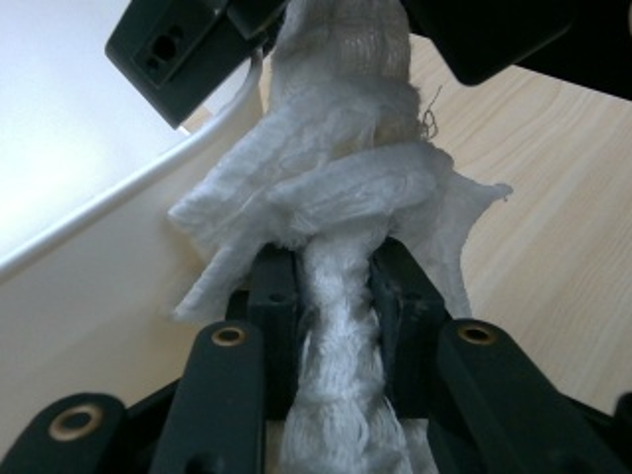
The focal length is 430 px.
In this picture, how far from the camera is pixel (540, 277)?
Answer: approximately 0.224 m
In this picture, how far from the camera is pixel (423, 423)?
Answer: approximately 0.081 m
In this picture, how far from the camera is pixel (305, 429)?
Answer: approximately 0.075 m
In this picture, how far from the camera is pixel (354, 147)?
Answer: approximately 0.091 m
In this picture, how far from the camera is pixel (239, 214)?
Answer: approximately 0.092 m
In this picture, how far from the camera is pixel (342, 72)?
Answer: approximately 0.094 m
